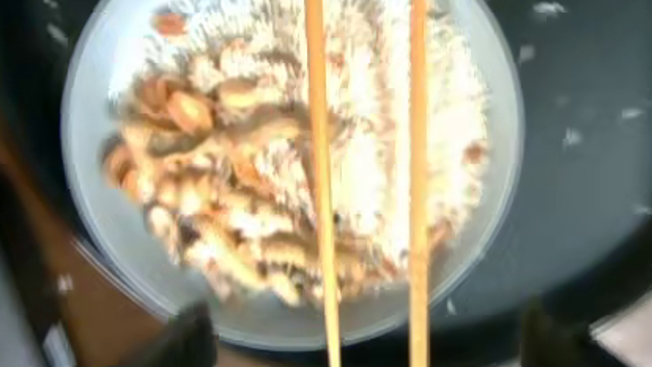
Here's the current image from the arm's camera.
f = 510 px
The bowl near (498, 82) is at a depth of 21.8 centimeters.
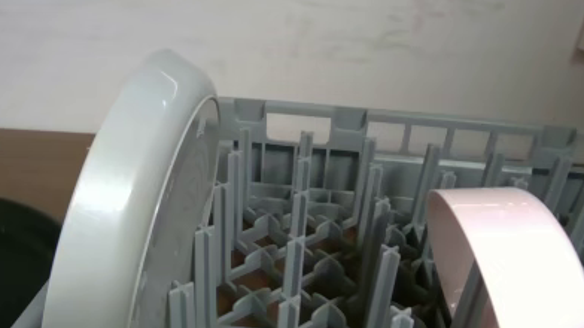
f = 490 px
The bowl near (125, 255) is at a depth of 14.9 centimeters.
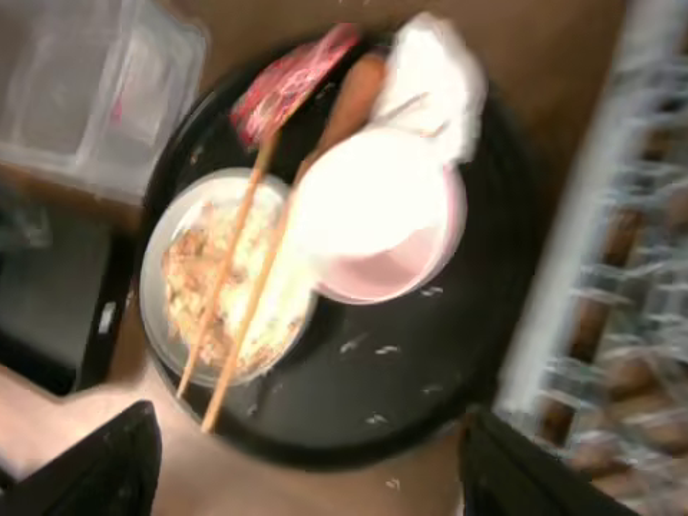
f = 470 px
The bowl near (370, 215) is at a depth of 38.1 centimeters.
